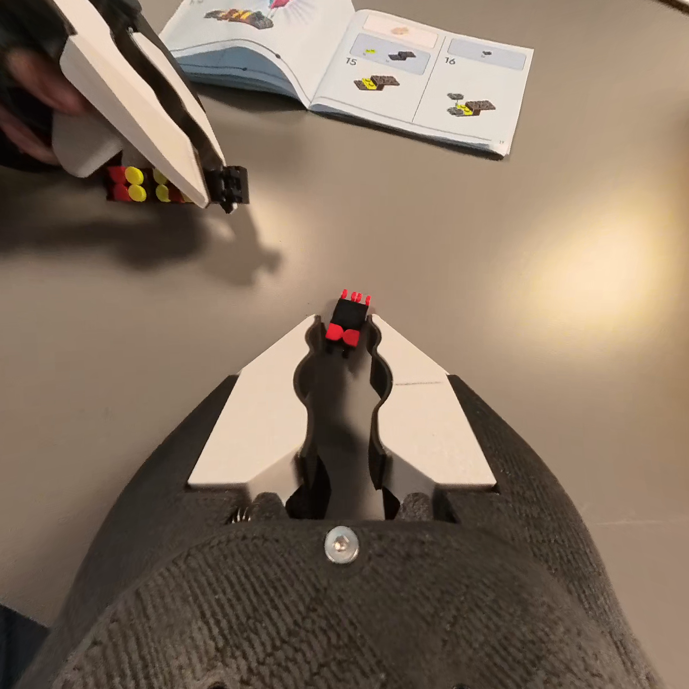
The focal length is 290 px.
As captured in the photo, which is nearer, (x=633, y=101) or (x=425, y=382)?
(x=425, y=382)

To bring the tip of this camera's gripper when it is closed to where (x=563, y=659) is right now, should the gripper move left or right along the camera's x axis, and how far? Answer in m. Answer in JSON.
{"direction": "right", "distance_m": 0.030}

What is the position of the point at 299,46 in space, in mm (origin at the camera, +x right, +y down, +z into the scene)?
(-29, -192, 187)

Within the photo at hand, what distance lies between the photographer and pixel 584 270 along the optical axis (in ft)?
0.532

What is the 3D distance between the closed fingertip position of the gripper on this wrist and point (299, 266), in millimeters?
42

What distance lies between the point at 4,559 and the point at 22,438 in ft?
0.168

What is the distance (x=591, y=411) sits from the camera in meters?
0.142

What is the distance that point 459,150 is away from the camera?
0.611 ft

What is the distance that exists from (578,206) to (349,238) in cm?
13.9

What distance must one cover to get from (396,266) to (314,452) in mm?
108

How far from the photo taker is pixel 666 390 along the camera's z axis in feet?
0.471

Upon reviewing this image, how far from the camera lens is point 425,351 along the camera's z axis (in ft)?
0.495

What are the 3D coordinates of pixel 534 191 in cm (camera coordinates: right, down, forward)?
(11.6, -9.4, 17.7)

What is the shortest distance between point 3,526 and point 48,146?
0.194 m

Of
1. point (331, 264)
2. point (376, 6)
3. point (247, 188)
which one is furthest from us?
point (376, 6)

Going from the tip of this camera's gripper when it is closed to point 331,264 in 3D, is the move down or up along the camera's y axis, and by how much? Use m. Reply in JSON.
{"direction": "up", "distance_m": 0.032}

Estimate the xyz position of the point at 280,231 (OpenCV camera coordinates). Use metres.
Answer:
(-0.038, -0.067, 0.171)

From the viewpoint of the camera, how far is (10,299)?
16.1 centimetres

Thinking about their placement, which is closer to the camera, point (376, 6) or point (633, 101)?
point (633, 101)

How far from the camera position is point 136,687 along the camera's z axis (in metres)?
0.037

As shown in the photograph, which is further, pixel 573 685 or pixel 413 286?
pixel 413 286

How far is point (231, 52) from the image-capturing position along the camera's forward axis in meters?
0.179

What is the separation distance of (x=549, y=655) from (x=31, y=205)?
0.290 metres

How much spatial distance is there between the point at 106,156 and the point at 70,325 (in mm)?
89

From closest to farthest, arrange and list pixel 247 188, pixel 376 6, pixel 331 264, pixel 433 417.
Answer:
pixel 433 417 < pixel 247 188 < pixel 331 264 < pixel 376 6

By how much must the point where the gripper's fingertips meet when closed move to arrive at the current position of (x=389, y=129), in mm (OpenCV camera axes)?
(30, -129, 39)

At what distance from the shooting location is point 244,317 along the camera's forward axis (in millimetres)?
157
